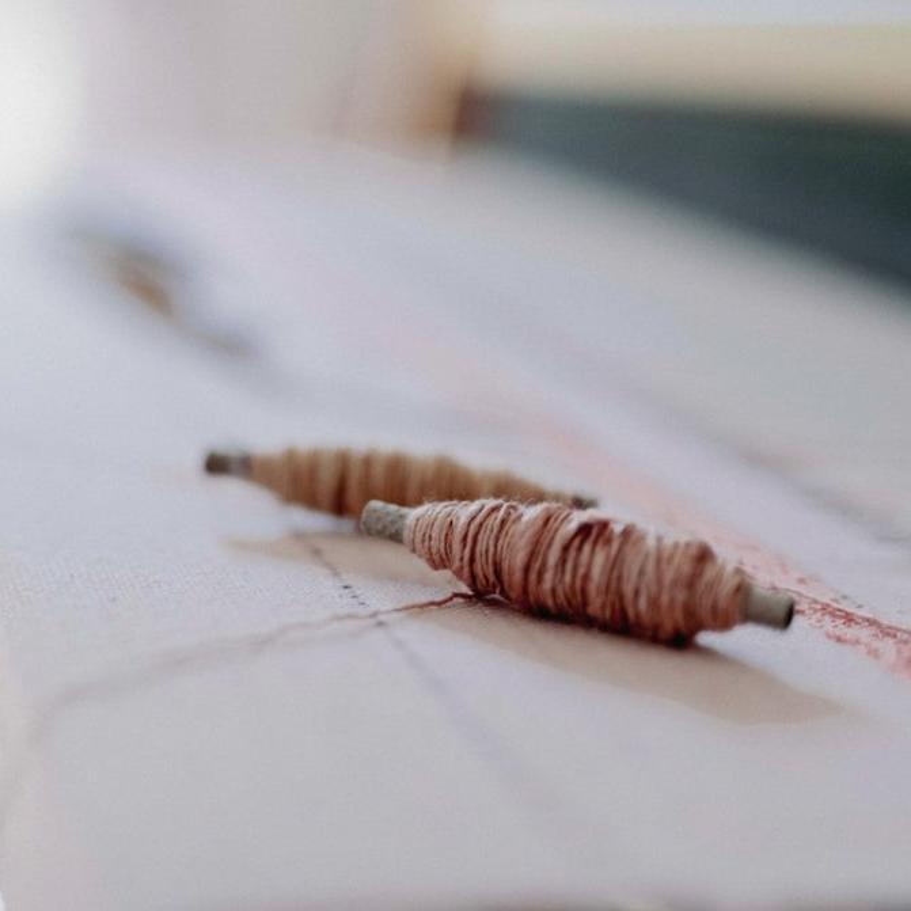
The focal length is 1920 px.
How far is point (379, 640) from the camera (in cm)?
32.3
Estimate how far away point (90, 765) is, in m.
0.28
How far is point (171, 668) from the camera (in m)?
0.30
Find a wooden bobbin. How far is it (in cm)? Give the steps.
Location: (752, 598)
Opposite edges: (361, 516), (793, 614)
Span in pixels = sqrt((793 - 361)^2 + (614 - 516)^2) = 443 px
Physical span ≈ 7.3 cm
Depth = focal length * physical span / span in pixels = 1920 * 7.3 / 443 = 31.6 cm
